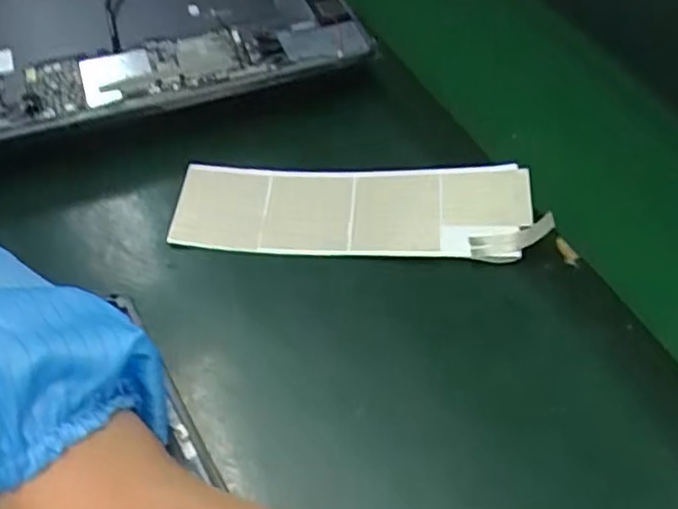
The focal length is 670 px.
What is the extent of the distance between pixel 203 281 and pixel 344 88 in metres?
0.150

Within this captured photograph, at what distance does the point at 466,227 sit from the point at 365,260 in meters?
0.054

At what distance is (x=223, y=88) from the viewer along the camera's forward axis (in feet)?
1.230

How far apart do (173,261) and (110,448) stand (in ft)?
0.525

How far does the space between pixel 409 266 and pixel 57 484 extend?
0.198 meters

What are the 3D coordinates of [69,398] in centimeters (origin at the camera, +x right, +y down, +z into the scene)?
(-7.7, 4.1, 19.1)

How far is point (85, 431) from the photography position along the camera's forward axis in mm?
195

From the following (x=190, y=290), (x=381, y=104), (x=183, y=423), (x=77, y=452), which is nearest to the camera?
(x=77, y=452)

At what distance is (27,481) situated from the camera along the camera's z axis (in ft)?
0.590

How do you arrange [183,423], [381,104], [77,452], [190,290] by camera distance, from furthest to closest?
[381,104]
[190,290]
[183,423]
[77,452]

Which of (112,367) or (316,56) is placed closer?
(112,367)

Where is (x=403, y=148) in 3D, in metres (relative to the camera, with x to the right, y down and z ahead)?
(0.048, -0.078, 0.494)

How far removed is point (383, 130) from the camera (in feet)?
1.549

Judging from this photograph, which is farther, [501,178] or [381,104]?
[381,104]

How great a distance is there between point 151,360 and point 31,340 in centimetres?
4.0

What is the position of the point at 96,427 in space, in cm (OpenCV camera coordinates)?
(-7.2, 5.1, 19.8)

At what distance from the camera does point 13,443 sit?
0.180 m

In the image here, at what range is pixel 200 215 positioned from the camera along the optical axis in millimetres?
349

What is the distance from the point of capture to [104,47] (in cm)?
38.6

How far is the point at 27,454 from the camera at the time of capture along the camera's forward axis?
182 millimetres

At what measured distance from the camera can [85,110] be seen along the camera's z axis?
35.0 centimetres

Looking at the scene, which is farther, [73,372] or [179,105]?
[179,105]

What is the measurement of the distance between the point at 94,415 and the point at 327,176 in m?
0.202
